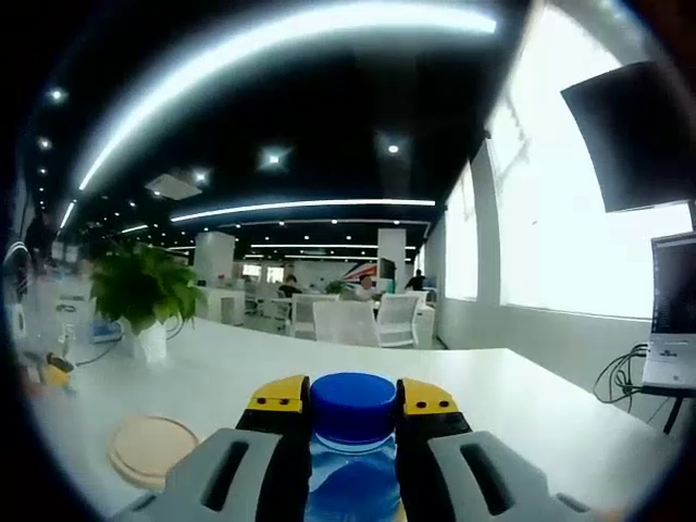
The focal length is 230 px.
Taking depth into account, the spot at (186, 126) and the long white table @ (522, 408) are 3.6 m apart.
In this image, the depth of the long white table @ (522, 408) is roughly 0.3 m.
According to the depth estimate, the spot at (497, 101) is 1.5 m from the camera.
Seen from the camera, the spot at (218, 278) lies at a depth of 4.8 m.
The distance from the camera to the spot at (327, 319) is 1.3 m.
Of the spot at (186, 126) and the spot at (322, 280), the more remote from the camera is the spot at (322, 280).
